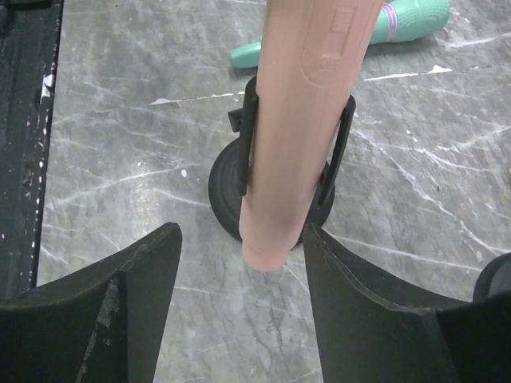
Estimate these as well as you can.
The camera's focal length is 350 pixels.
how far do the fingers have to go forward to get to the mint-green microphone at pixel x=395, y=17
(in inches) About 11.1 in.
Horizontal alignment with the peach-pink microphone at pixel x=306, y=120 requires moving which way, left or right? From what I can see, right.
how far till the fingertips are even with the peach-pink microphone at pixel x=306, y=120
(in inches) 0.4 in ahead.
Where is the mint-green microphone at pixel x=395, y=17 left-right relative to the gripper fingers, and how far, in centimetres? It comes to 15.2 cm right.
